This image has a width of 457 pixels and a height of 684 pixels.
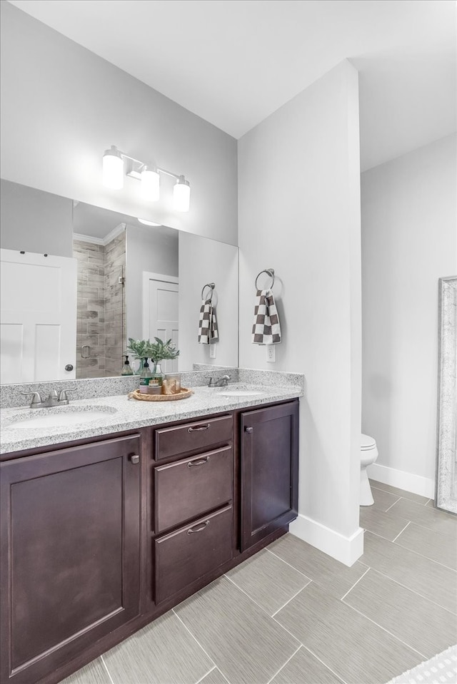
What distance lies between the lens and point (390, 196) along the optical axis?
280 cm

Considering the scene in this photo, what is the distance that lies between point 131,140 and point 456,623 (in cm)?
291

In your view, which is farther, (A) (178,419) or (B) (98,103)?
(B) (98,103)

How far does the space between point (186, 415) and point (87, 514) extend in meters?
0.52

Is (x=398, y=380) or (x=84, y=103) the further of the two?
(x=398, y=380)

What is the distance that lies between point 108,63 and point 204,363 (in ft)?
6.16

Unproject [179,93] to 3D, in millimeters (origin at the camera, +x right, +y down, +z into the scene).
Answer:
(-314, -1594, 2111)

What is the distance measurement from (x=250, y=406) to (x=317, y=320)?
683mm

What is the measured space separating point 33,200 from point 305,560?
240 cm

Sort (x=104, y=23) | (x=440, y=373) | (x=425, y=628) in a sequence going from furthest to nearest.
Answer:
(x=440, y=373)
(x=104, y=23)
(x=425, y=628)

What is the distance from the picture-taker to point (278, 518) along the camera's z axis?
1961mm

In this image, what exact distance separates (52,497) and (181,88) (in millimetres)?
2346

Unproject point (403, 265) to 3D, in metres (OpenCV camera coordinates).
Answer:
(1.44, -0.63, 2.70)

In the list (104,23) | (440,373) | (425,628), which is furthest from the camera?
(440,373)

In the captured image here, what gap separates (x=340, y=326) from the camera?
188cm

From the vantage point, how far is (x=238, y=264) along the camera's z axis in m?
2.56

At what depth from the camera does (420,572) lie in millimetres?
1724

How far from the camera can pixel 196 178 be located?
2305 millimetres

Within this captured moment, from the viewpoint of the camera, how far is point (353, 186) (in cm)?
187

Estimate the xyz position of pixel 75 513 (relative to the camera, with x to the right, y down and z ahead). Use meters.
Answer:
(-0.54, 0.60, 1.16)

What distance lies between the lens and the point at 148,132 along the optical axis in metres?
2.04

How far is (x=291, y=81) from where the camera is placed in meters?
2.02

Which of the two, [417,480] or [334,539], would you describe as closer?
[334,539]
